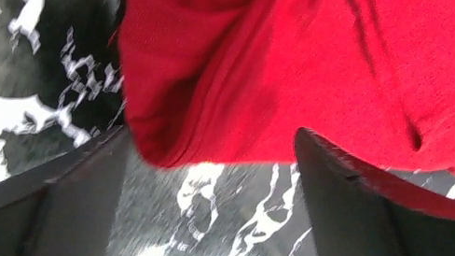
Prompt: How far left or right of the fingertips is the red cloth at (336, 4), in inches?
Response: Right 2.1 in

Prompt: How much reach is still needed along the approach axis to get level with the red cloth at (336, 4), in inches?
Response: About 1.8 in

